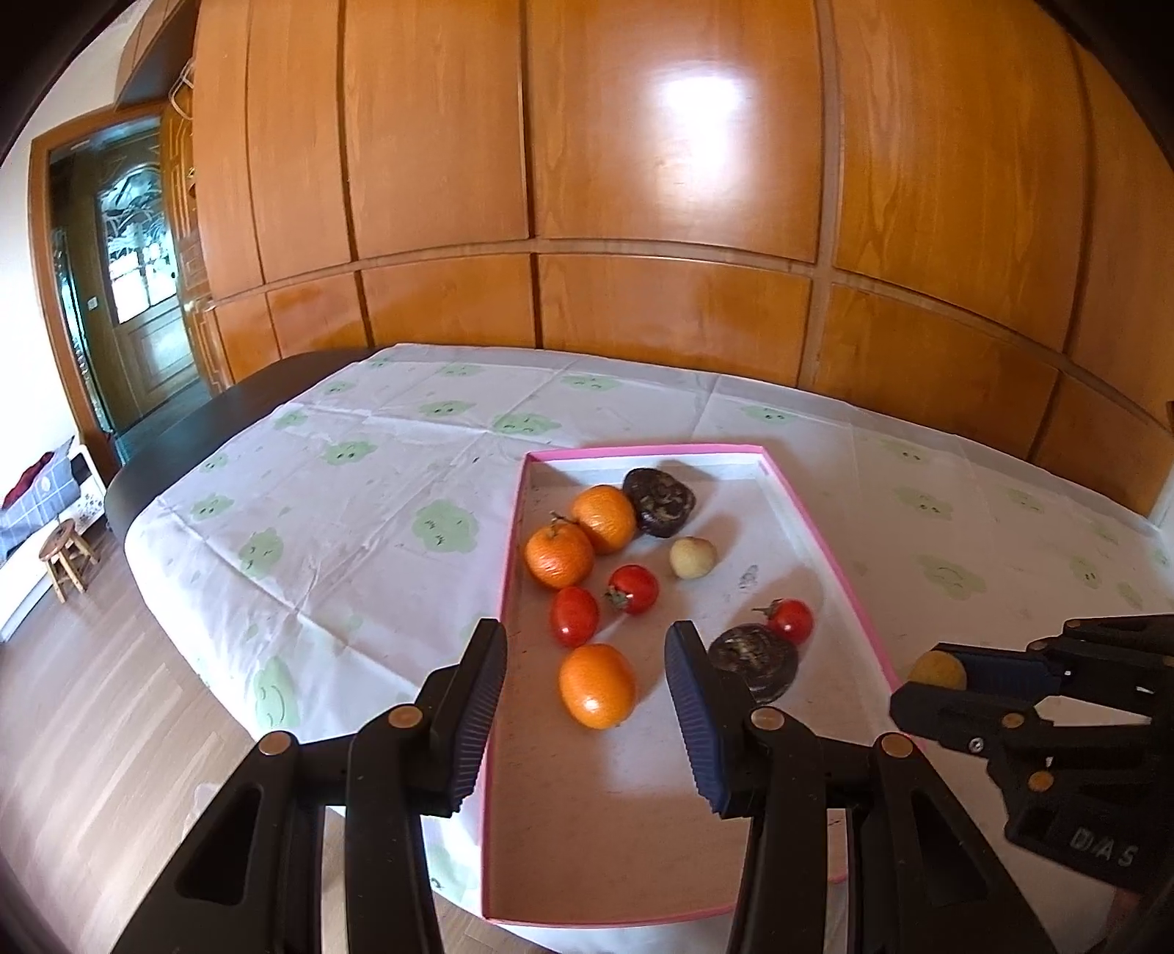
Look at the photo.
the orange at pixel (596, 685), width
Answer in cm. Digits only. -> 3.4
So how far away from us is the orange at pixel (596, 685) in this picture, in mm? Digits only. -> 182
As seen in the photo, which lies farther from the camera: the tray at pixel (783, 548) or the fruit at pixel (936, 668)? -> tray
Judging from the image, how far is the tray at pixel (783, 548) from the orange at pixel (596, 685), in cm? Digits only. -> 17.5
